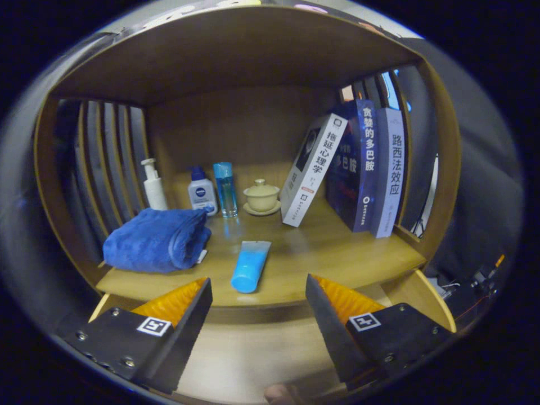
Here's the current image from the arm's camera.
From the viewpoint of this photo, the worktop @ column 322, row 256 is 26.0 centimeters away.
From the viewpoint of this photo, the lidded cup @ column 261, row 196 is 40.6 centimeters away.
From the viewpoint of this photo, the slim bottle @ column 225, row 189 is 41.7 centimeters away.
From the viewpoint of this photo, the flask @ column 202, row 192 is 43.2 centimeters away.
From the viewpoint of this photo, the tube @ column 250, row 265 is 20.9 centimeters away.
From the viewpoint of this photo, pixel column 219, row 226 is 38.1 centimeters away.
